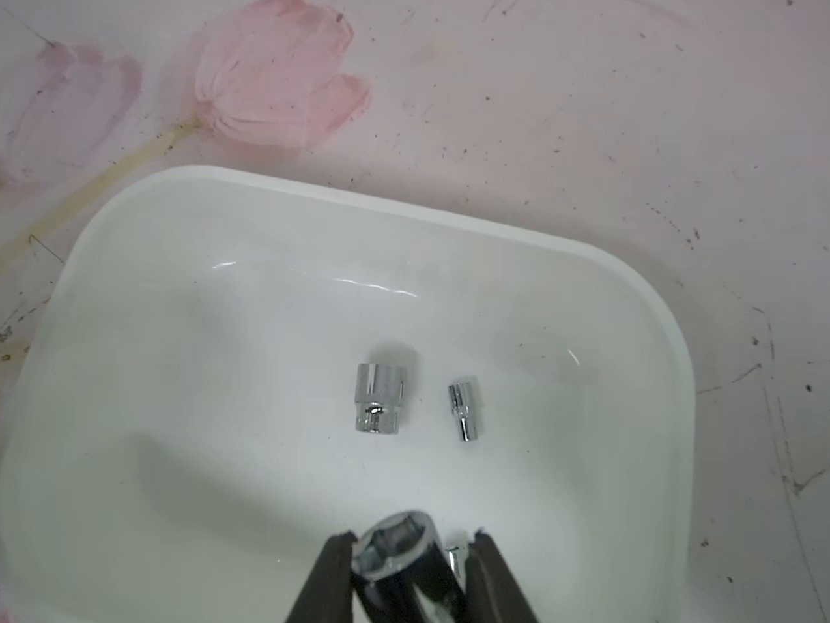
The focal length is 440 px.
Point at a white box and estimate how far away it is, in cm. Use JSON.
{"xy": [327, 195], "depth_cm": 17.9}
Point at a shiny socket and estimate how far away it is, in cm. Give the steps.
Pixel: (405, 595)
Edges: (366, 612), (454, 574)
Size in the image = √((454 − 366)² + (612 − 574)²) = 96 px
True size ≈ 1.8 cm
Distance from the camera = focal length × true size / size in the image = 440 × 1.8 / 96 = 8.2 cm
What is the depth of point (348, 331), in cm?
22.8
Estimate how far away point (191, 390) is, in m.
0.225
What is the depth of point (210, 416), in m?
0.222
